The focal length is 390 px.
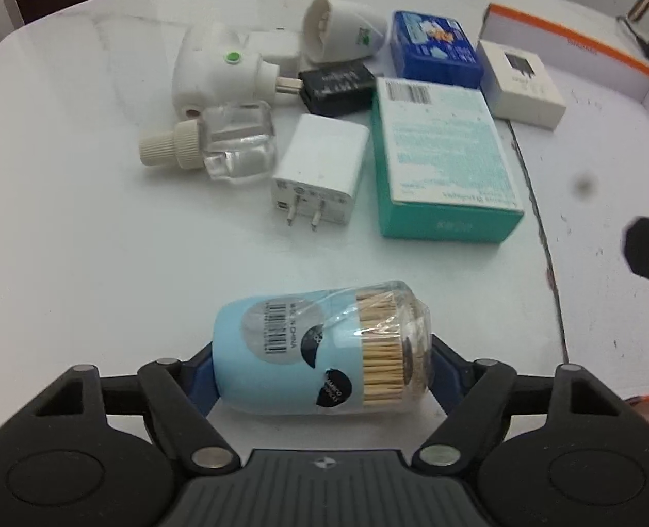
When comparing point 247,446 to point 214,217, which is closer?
point 247,446

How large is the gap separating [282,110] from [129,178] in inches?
4.33

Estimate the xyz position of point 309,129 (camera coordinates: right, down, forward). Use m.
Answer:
(-0.008, -0.072, 0.198)

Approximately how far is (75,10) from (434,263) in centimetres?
52.1

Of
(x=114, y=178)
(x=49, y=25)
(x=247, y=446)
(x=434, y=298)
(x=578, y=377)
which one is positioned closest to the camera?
(x=578, y=377)

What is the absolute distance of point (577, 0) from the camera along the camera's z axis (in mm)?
774

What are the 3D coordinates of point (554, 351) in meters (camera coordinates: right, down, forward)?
(0.123, 0.048, 0.176)

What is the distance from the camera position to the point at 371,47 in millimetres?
261

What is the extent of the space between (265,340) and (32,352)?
0.147 m

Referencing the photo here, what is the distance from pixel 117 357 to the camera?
16.4cm

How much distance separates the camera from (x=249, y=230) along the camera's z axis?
199 millimetres

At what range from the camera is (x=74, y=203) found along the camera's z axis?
20.3 centimetres

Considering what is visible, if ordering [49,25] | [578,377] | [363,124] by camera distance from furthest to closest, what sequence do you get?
[49,25]
[363,124]
[578,377]

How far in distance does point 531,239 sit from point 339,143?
12.6cm

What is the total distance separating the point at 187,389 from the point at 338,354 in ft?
0.152

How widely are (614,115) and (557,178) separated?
160 millimetres

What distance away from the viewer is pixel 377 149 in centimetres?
21.6

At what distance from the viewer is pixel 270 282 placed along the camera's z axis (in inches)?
7.35

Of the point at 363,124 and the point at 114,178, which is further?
the point at 363,124

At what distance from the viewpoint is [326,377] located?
11.5cm

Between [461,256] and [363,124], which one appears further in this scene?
[363,124]

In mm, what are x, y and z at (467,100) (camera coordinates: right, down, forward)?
(89, -102, 215)

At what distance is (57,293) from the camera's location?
6.94 inches
